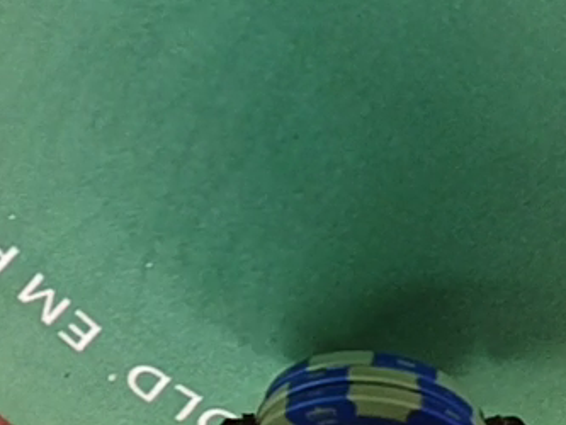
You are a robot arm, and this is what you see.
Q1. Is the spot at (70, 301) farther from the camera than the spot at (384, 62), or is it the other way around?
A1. the spot at (70, 301)

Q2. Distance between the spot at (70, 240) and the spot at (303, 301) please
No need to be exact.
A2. ~47 millimetres

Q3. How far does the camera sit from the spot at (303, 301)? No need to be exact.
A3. ~107 millimetres

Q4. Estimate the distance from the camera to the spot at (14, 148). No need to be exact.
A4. ~103 millimetres

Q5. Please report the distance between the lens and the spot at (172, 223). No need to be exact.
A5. ~104 millimetres

